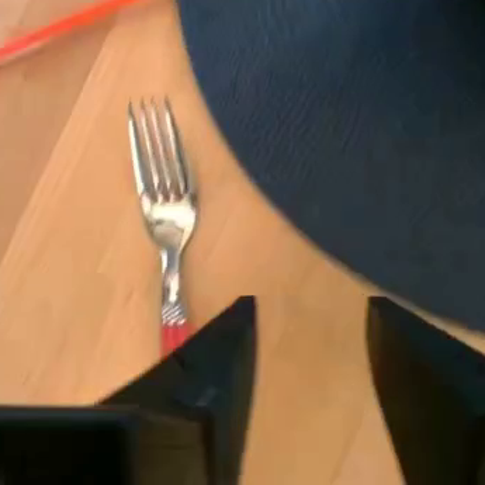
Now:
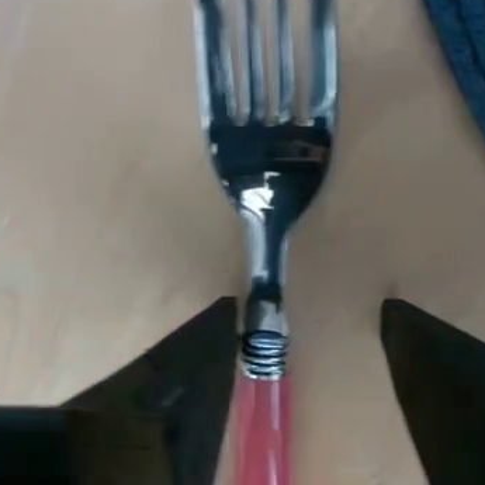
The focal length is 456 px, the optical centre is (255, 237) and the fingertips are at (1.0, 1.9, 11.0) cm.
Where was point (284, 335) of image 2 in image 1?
[183, 303]
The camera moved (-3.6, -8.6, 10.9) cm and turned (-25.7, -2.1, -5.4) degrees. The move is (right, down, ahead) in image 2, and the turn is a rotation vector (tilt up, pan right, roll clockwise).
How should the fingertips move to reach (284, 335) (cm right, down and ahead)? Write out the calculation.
Match in image 1: (183, 303)
Lens distortion: small
With the camera's turn undone = (183, 303) rotated by (25.7, 2.1, 5.4) degrees = (202, 87)
Disparity in y = 87 − 335 = -248 px
Pixels from centre = 87 − 237 = -150 px
Depth = (focal length × move down − pixels from centre × move ahead) ÷ disparity = (456 × (-8.6) − (-150) × 10.9) ÷ (-248) = (-3921.6 − (-1635)) ÷ (-248) = -2286.6 ÷ (-248) = 9.2 cm
Right of the camera = (x − centre x) × depth ÷ focal length = (284 − 255) × 9.2 ÷ 456 = 0.6 cm
Down from the camera = (y − centre y) × depth ÷ focal length = (335 − 237) × 9.2 ÷ 456 = 2.0 cm
Offset = (right, down, depth) − fingertips = (0.6, 2.0, 9.2) − (1.0, 1.9, 11.0) = (-0.4, 0.1, -1.8) cm
Would the fingertips close on that exact spot? yes
